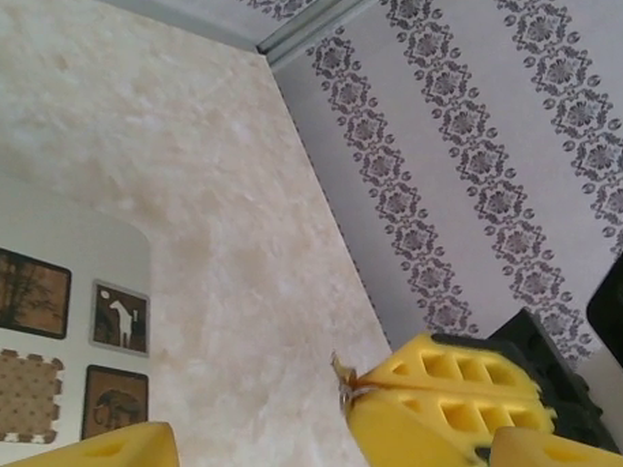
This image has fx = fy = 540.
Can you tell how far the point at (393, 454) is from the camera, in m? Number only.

0.154

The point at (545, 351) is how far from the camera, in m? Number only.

0.201

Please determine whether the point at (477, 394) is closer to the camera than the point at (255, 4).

yes

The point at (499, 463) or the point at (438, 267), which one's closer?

point at (499, 463)

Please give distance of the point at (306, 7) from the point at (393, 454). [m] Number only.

0.746

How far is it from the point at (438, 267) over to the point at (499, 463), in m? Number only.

0.694

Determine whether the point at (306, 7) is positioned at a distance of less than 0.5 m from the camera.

no

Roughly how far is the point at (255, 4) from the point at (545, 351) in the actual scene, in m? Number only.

0.659

